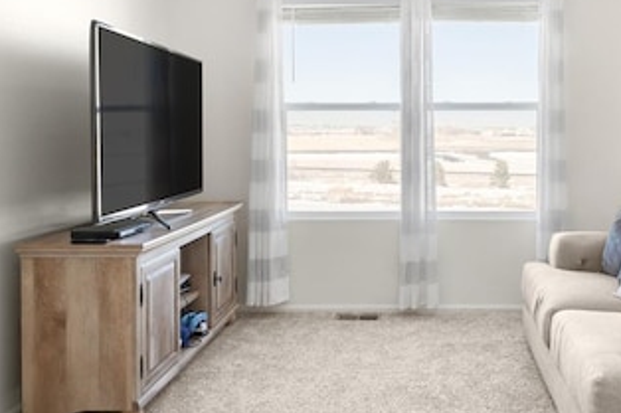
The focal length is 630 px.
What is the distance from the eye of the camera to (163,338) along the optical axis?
3.18 m

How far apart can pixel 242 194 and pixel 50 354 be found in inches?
73.8

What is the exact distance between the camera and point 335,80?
14.3 feet

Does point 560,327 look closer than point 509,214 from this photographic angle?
Yes

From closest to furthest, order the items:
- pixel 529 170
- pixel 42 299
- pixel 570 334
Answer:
pixel 570 334 → pixel 42 299 → pixel 529 170

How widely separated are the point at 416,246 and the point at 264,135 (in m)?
1.26

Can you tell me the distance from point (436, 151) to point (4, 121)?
2539mm

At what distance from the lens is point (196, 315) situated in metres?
3.71

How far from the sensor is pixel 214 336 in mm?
4011

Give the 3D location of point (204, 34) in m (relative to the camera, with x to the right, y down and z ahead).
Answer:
(-0.72, -1.22, 4.50)

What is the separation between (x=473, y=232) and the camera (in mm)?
4278

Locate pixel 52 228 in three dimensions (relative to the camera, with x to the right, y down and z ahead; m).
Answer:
(-1.21, 0.09, 3.34)

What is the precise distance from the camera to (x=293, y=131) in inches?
177

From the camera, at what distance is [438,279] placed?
169 inches

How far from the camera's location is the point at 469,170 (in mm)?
4286

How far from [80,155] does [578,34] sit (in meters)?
3.19

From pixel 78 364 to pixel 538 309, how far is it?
2.09 meters

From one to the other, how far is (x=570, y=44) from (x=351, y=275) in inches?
87.5

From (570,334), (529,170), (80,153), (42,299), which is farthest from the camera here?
(529,170)

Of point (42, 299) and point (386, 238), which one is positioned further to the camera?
point (386, 238)

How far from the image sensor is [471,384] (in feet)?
10.2

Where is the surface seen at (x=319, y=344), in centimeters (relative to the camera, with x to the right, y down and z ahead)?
(8, 80, 383)

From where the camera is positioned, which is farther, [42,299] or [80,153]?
[80,153]
